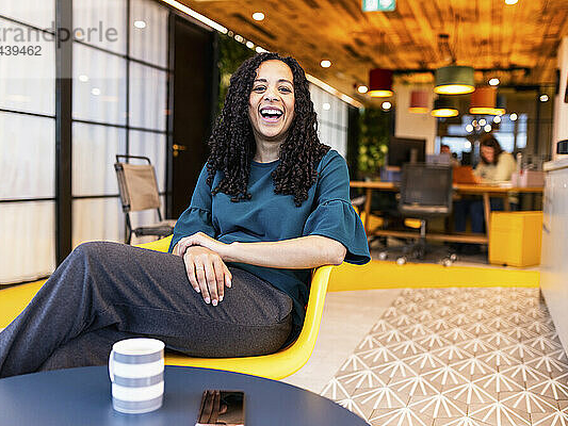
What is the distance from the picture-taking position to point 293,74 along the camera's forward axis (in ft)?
5.40

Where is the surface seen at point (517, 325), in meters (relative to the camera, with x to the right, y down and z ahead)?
(1.41, 0.68, 3.52)

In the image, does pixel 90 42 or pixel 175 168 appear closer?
pixel 90 42

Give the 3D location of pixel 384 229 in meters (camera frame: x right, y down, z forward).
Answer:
(1.25, 0.21, 7.27)

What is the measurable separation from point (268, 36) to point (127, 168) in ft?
13.0

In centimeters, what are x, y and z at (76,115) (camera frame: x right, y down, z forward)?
(-164, -77, 458)

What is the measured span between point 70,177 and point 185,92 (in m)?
2.16

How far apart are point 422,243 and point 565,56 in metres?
3.17

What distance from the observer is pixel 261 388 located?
916 mm

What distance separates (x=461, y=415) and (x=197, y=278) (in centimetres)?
136

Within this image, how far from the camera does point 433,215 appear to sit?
588 centimetres

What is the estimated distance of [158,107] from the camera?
5.76m

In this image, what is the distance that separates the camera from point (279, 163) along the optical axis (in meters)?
1.62

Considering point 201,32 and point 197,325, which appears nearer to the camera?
point 197,325

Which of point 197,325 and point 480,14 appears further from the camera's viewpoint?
point 480,14

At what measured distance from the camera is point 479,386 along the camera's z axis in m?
2.46

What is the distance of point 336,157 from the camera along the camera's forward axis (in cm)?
163

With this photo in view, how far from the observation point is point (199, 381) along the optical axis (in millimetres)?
937

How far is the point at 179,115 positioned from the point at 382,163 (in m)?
8.55

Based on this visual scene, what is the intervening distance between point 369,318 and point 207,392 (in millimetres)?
2804

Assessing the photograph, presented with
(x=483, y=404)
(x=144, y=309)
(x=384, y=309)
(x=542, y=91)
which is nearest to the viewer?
(x=144, y=309)

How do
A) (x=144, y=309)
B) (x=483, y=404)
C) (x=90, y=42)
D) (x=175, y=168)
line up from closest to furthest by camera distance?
(x=144, y=309) < (x=483, y=404) < (x=90, y=42) < (x=175, y=168)

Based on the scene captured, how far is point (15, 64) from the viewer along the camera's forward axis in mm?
3971
